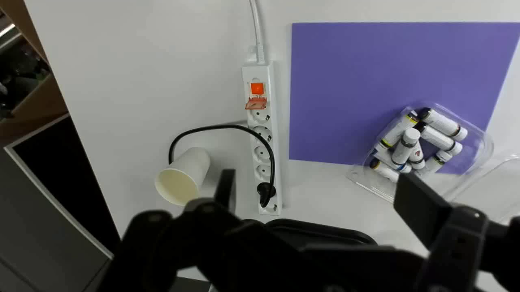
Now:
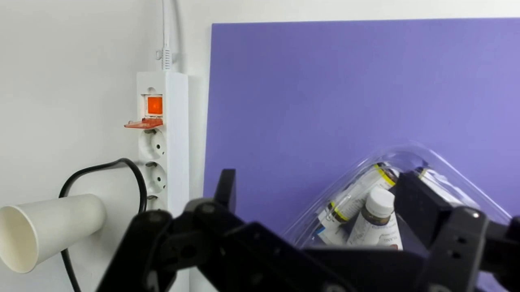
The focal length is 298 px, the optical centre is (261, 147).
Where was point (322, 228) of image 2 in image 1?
[376, 151]
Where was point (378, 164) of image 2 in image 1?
[408, 114]
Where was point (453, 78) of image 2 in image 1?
[456, 59]
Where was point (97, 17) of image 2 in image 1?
[185, 16]
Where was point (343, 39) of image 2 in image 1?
[389, 35]
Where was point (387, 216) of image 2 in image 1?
[415, 142]
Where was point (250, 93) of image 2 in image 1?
[322, 72]
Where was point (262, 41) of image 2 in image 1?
[331, 36]
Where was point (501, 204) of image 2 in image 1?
[472, 125]
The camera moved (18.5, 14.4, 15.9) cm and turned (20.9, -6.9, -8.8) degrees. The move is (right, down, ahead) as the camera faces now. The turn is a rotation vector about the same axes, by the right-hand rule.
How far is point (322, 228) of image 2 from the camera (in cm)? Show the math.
Same point in image 1: (376, 151)
Lens distortion: small
Without the rotation = (376, 151) rotated by (-20.9, 6.9, 8.8) degrees = (421, 293)
Parallax in x = 421 − 322 = 99 px
Pixels from centre = 421 − 261 = 160 px
Depth = (focal length × move right − pixels from centre × move ahead) / parallax = (298 × 18.5 − 160 × 15.9) / 99 = (5513 − 2544) / 99 = 2969 / 99 = 30.0 cm
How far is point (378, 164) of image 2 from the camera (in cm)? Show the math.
Same point in image 1: (408, 114)
Lens distortion: small
Without the rotation = (408, 114) rotated by (-20.9, 6.9, 8.8) degrees = (458, 255)
Parallax in y = 255 − 164 = 91 px
Pixels from centre = 255 − 147 = 108 px
Depth = (focal length × move down − pixels from centre × move ahead) / parallax = (298 × 14.4 − 108 × 15.9) / 91 = (4291.2 − 1717.2) / 91 = 2574 / 91 = 28.3 cm
